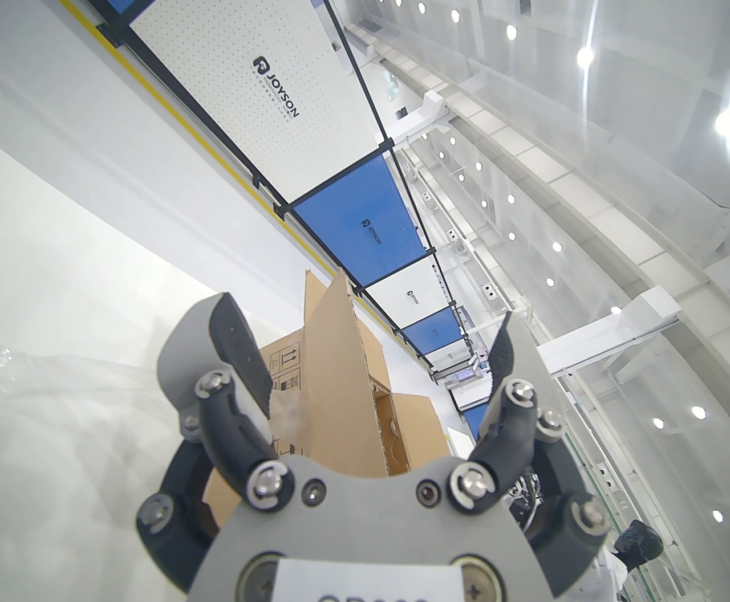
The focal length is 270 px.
- Which one is more distant from the lens: the spot at <455, 58> or the spot at <230, 105>?
- The spot at <455, 58>.
- How far apart, point to point, are the spot at <359, 133> and the spot at <267, 325>?
- 6.7 feet.
- Do you think the spot at <267, 325> or the spot at <596, 402> is closer to the camera?
- The spot at <267, 325>.
- State how much farther from the camera the spot at <605, 221> is than the spot at <359, 133>.
- 12.8 feet.
- What depth does the camera see the spot at <512, 238> at?
- 28.3 feet.
